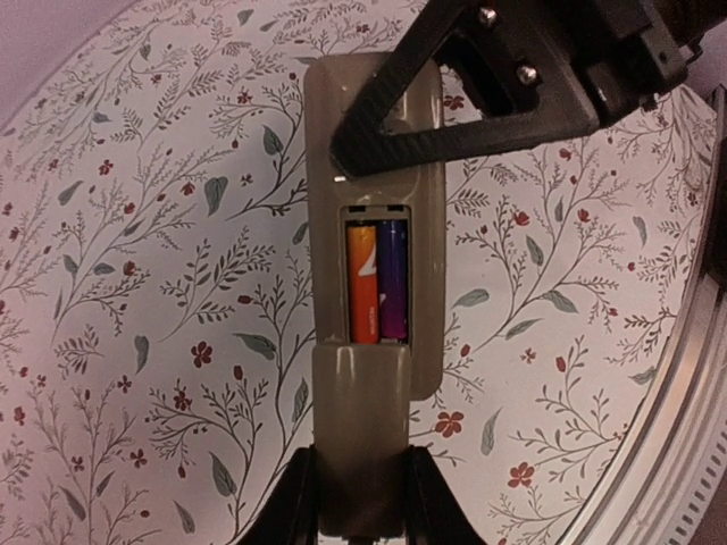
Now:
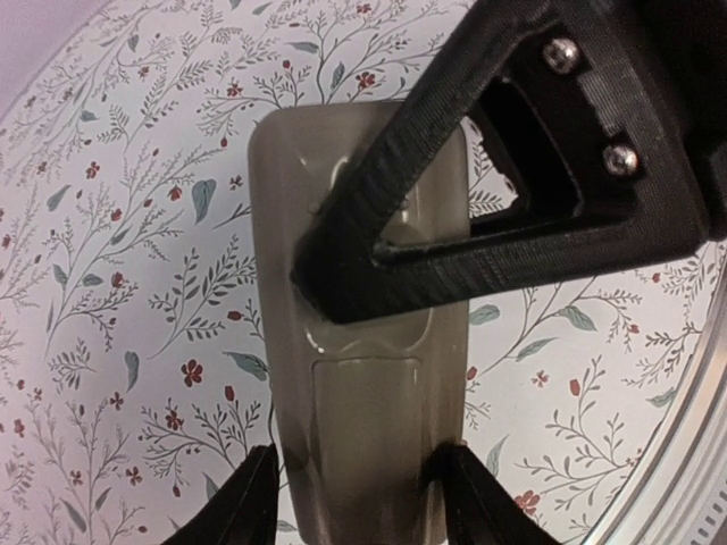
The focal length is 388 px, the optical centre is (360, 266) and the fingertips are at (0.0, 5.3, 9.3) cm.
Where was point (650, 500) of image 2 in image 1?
[639, 473]
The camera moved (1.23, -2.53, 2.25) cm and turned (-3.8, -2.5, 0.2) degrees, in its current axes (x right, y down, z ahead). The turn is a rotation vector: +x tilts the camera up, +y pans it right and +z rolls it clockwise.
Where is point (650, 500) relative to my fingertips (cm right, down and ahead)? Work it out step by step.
In image 1: (639, 473)
Lens distortion: too large to triangulate
Estimated depth ~ 18.4 cm
Right of the camera ~ 20.2 cm
Down from the camera ~ 16.3 cm
From the fingertips = (right, down, depth) - fingertips = (20.2, 16.3, 18.4) - (0.0, 5.3, 9.3) = (20.2, 11.0, 9.1) cm
Would closing now pinch that exact spot? no
